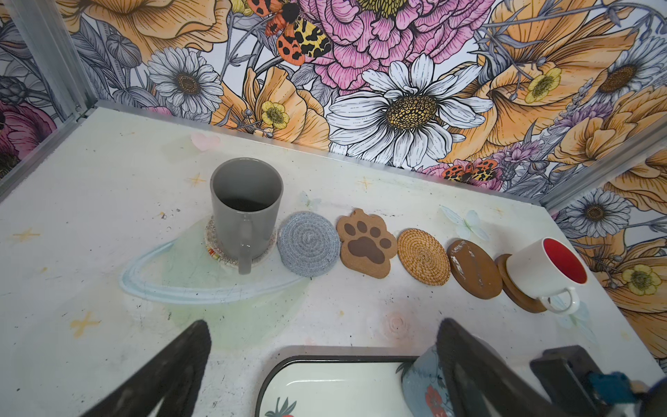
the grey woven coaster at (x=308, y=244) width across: 10.4 centimetres
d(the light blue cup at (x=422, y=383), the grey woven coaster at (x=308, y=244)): 21.9 centimetres
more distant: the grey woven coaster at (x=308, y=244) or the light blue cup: the grey woven coaster
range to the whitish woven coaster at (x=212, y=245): 33.5 centimetres
